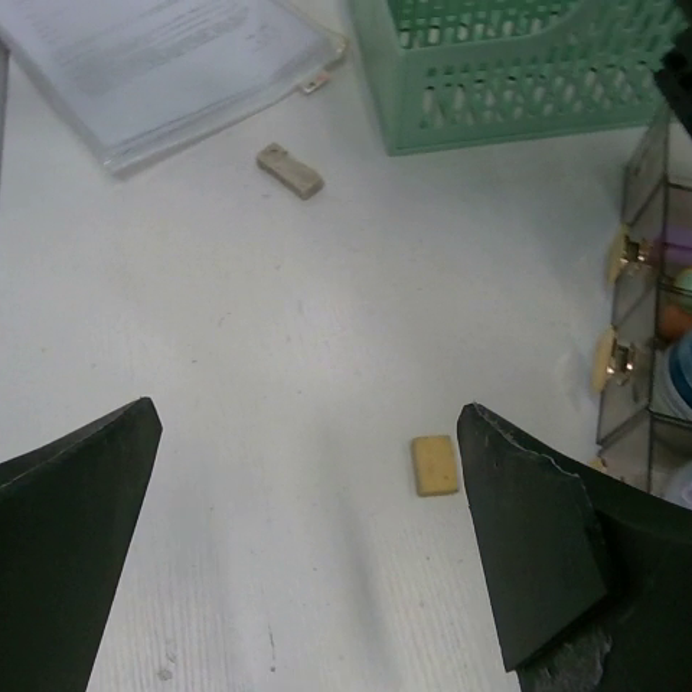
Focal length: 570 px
- Measure how far the small tan block at (434, 453) is from the gripper's fingertips. [inches]
- 7.5 inches
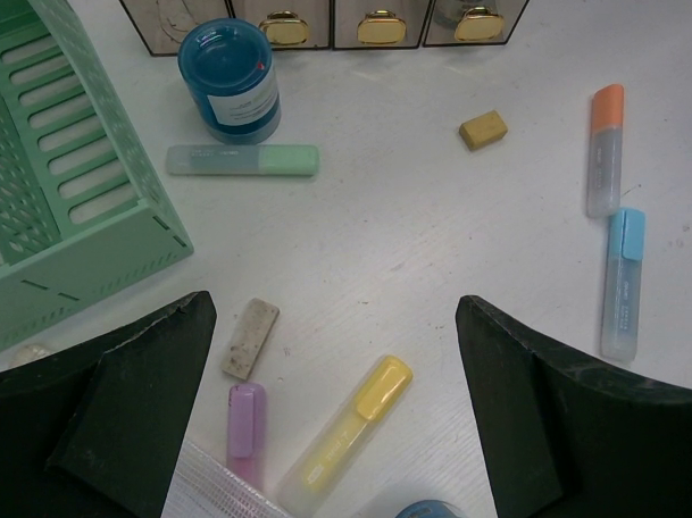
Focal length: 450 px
- Measure how far the green marker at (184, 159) is from the gripper's fingertips. [inches]
- 9.8 inches
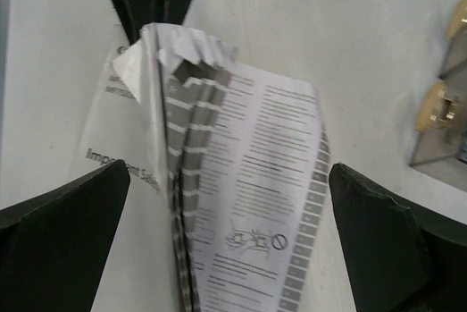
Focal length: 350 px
- Measure how far the paper at (266, 158) is from the gripper's fingertips. [inches]
- 5.2 inches
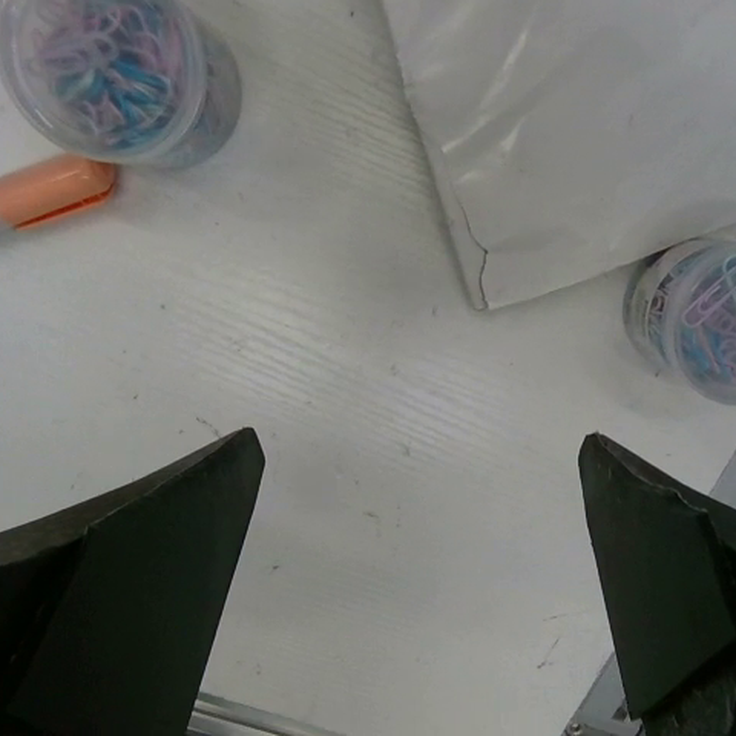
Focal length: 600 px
- Measure how far the orange-capped pen is from the gripper's fingertips. [inches]
- 6.8 inches
